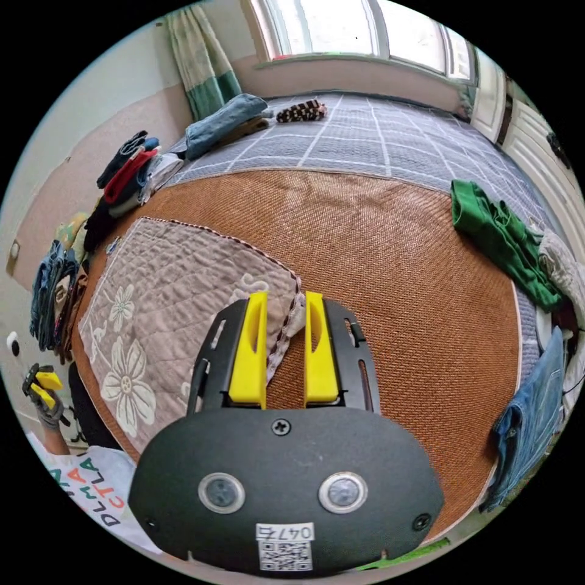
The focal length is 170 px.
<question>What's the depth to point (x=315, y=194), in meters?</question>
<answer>around 0.276 meters</answer>
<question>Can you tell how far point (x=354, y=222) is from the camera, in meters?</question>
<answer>around 0.240 meters</answer>
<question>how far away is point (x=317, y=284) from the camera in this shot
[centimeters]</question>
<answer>around 21.1 centimeters</answer>
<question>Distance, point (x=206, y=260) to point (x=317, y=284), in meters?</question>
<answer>around 0.181 meters</answer>
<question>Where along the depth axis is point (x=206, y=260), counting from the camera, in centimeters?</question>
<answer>around 25.3 centimeters</answer>
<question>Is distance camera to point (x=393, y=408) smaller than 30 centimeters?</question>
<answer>yes</answer>
